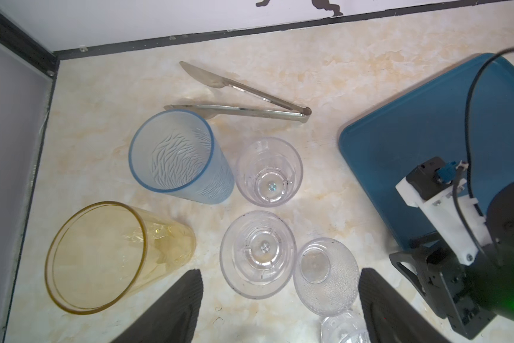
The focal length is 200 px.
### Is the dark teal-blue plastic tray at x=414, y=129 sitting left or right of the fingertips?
right

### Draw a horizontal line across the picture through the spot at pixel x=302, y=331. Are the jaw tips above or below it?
above

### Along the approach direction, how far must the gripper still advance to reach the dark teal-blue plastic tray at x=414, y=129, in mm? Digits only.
275

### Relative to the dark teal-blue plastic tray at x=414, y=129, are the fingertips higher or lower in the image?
lower

